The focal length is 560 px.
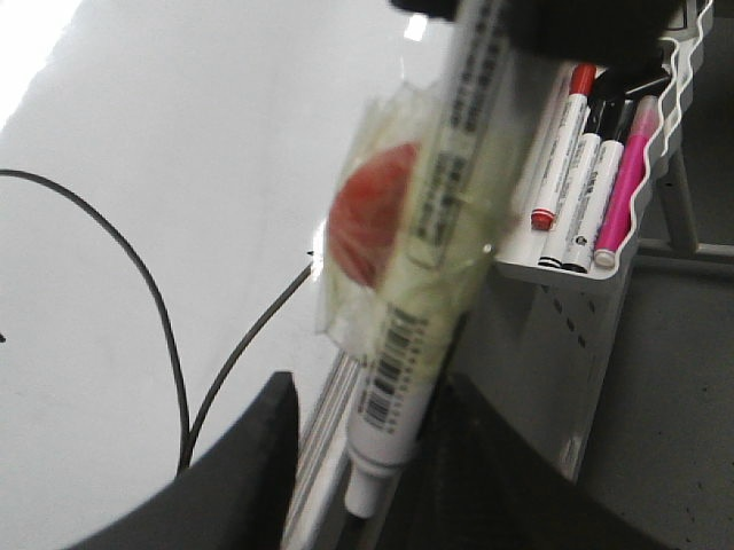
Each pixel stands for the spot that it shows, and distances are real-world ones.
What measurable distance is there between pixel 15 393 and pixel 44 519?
41 millimetres

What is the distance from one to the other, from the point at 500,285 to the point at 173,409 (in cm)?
28.1

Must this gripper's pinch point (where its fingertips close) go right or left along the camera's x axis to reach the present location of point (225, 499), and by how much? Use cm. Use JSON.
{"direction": "left", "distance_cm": 1.7}

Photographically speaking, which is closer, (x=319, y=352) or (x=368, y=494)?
(x=368, y=494)

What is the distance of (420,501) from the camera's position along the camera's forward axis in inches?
6.88

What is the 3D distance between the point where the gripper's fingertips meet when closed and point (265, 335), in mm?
104

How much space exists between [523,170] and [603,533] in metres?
0.048

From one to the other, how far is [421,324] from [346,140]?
161 mm

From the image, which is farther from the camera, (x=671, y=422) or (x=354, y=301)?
(x=671, y=422)

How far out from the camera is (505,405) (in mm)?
452

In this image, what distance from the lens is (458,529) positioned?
0.095 metres

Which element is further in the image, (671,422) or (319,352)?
(671,422)

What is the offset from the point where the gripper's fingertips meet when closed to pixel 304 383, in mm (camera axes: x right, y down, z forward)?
(-23, 16, 97)

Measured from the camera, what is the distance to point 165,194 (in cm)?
21.6

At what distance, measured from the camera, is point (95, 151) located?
0.698 ft

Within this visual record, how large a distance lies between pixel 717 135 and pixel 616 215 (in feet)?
3.237

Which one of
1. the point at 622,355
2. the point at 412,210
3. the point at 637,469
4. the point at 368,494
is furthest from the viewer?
the point at 622,355

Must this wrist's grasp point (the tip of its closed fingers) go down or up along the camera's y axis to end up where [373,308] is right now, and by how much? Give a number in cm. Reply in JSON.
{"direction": "up", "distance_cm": 2.4}

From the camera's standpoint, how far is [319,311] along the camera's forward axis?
0.122 metres

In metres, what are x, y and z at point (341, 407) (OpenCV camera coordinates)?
(-0.010, 0.059, 0.214)

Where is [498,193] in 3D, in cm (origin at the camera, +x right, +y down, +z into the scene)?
(1.9, -0.8, 8.1)

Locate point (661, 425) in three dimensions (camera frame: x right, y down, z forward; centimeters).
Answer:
(50.1, 29.6, 97.5)

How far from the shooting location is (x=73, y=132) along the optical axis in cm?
21.2

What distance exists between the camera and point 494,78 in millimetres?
72

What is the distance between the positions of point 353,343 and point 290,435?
0.068 ft

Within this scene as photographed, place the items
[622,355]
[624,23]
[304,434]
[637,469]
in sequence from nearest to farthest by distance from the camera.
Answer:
[624,23] → [304,434] → [637,469] → [622,355]

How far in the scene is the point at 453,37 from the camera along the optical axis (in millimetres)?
75
